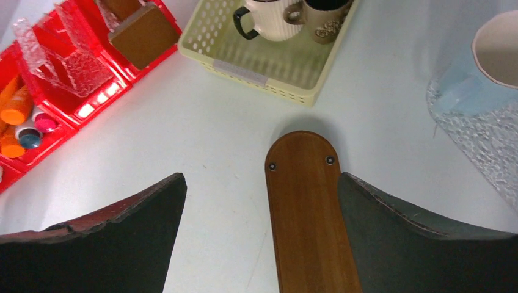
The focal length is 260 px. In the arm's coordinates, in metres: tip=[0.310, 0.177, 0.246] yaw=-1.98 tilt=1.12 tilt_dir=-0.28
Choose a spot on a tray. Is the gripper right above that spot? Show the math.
Tray: pixel (308, 213)
Going straight down, the gripper lands at: (299, 194)
Offset right in the image ≈ 0.011 m
Offset up in the image ≈ -0.025 m
Image right, in the arm's axes = (cos(yaw), sin(yaw)) = (cos(-1.98), sin(-1.98)) = (-0.398, -0.917)
Image up, in the arm's axes = (-sin(yaw), cos(yaw)) = (0.917, -0.398)
Move = offset right * image right + offset up * image up = 0.011 * (-0.398, -0.917) + (-0.025) * (0.917, -0.398) = (-0.027, 0.000) m
Goal = tip + move = (0.310, 0.177) + (-0.027, 0.000) = (0.283, 0.177) m
Distance to move = sqrt((-0.027)^2 + 0.000^2) = 0.027 m
Lined up (within 0.02 m)? 0.027 >= 0.02, so no
